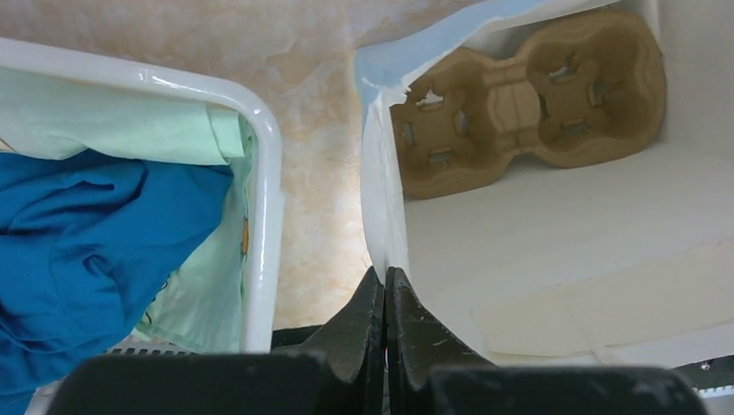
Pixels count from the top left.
Q1. Which is at a greater distance from the camera, the spot at pixel 409,292 or the spot at pixel 24,316? Tell me briefly.
A1. The spot at pixel 24,316, by depth.

Q2. What distance separates the spot at pixel 41,211 from the camera? A rough figure will do. Tell me briefly.
A2. Roughly 29 cm from the viewpoint.

Q3. If I drew a straight line from the spot at pixel 41,211 to the spot at pixel 409,292, how long would it be? A rough figure will do. Tell me briefly.
A3. That's roughly 28 cm.

Q4. Distance of the spot at pixel 193,58 from the lens? A rough figure will do. Tell me briefly.
A4. Depth: 35 cm.

Q5. How much distance separates the camera from the spot at pixel 305,128? A rough figure will do. Tell me briefly.
A5. The spot at pixel 305,128 sits about 37 cm away.

